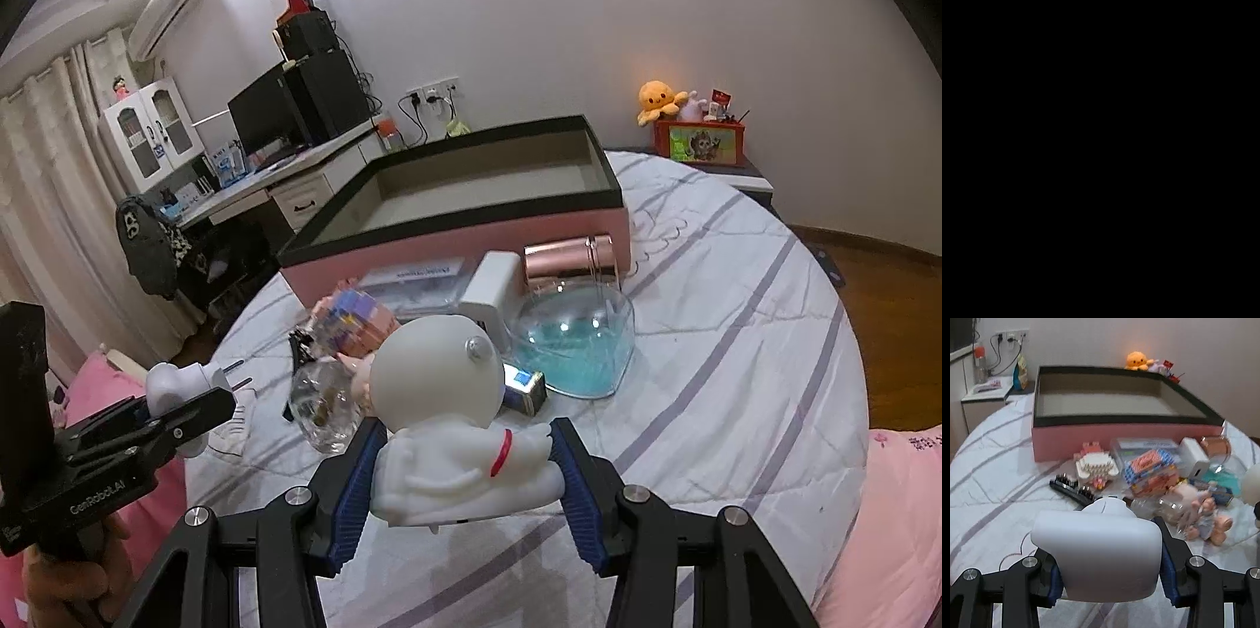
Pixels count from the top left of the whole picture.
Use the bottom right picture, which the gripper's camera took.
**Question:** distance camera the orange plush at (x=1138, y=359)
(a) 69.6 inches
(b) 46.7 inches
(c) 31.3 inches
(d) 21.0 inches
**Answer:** (b) 46.7 inches

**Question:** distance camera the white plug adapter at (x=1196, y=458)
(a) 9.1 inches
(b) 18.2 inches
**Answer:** (a) 9.1 inches

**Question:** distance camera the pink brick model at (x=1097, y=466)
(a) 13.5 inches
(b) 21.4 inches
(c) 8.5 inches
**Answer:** (c) 8.5 inches

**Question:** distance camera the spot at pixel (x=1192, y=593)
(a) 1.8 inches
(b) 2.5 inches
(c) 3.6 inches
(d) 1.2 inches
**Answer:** (b) 2.5 inches

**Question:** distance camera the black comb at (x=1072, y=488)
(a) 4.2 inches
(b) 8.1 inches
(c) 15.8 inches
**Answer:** (b) 8.1 inches

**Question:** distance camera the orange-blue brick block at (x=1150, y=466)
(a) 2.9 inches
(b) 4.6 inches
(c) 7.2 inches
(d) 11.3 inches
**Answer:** (c) 7.2 inches

